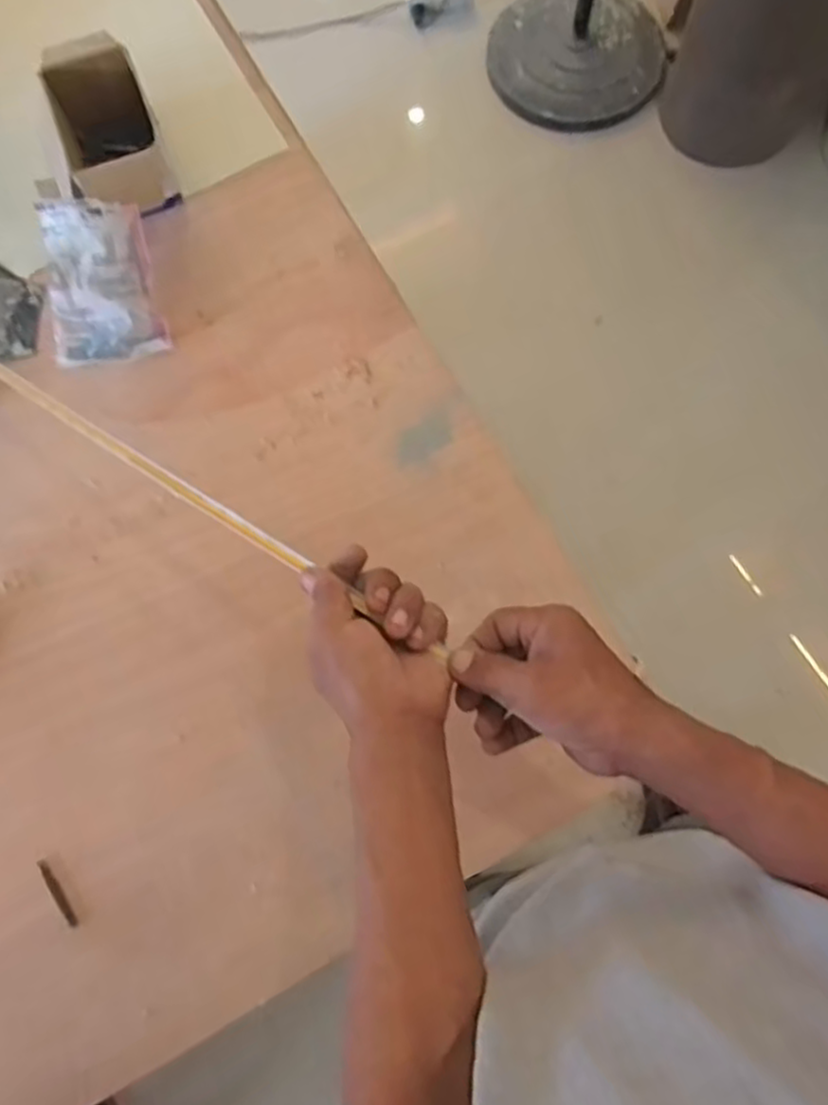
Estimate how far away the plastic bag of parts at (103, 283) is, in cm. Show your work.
Edges: (91, 200), (115, 360)
Real span ≈ 15.0 cm
Span in pixels = √((115 - 91)² + (360 - 200)²) = 162 px
Focal length ≈ 760 px
Depth = focal length · real span / span in pixels = 760 · 15.0 / 162 = 70.4 cm
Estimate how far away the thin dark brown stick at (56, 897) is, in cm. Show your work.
Edges: (40, 860), (75, 927)
Real span ≈ 6.2 cm
Span in pixels = √((75 - 40)² + (927 - 860)²) = 76 px
Depth = focal length · real span / span in pixels = 760 · 6.2 / 76 = 62.0 cm
